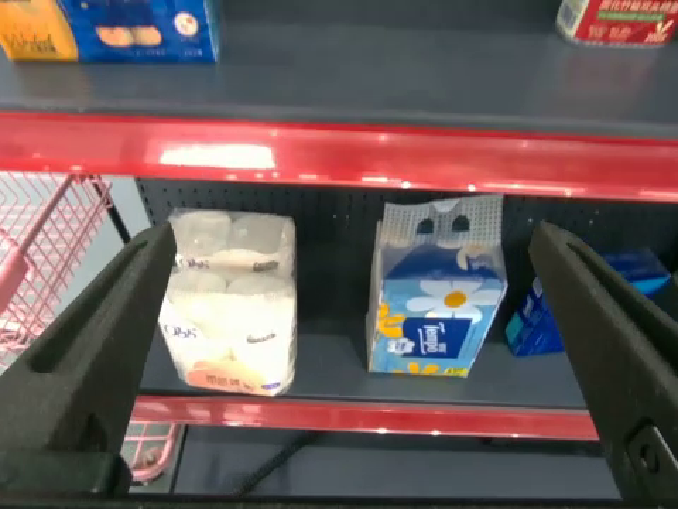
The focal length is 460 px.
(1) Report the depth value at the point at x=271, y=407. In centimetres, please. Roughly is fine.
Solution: 61
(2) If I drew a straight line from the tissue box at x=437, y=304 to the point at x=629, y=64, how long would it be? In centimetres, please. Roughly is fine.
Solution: 28
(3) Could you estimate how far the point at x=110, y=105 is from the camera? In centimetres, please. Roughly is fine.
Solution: 31
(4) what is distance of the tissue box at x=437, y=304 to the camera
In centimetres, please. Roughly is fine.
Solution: 52
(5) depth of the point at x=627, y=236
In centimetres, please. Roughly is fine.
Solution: 78
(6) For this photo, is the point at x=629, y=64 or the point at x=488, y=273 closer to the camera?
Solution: point at x=629, y=64
